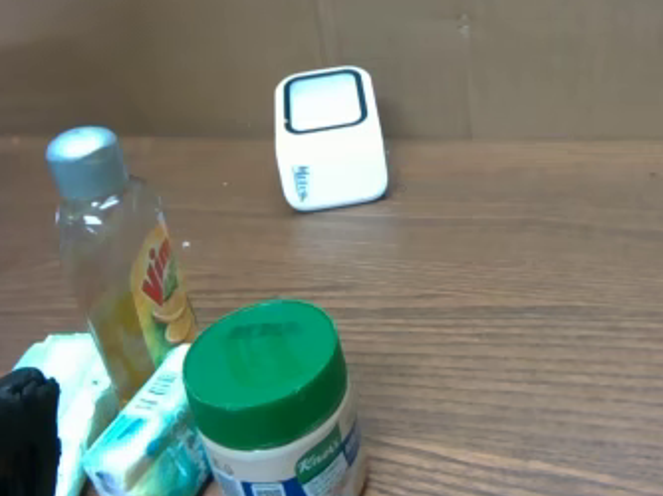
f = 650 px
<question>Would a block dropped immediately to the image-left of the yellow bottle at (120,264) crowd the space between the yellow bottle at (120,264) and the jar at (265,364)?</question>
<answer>no</answer>
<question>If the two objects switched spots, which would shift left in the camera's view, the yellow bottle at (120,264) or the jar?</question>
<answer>the jar</answer>
